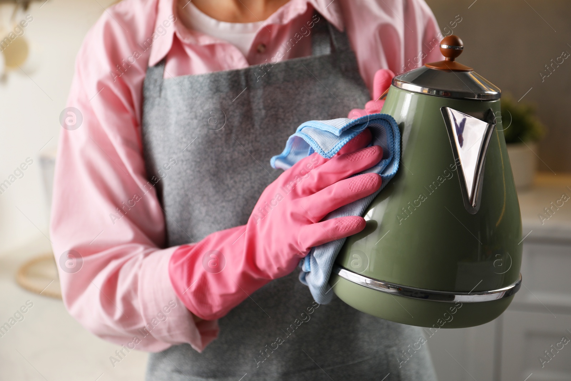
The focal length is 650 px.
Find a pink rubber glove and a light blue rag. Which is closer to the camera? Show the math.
Pink rubber glove: at (276, 231), depth ≈ 59.8 cm
Light blue rag: at (328, 148), depth ≈ 52.0 cm
Depths: 52.0 < 59.8
Answer: light blue rag
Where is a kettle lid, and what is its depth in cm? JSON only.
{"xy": [448, 77], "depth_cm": 51.9}
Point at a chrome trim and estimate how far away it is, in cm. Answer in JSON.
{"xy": [428, 292], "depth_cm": 51.5}
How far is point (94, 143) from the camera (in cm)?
70.8
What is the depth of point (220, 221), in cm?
73.3
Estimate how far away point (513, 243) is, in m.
0.53
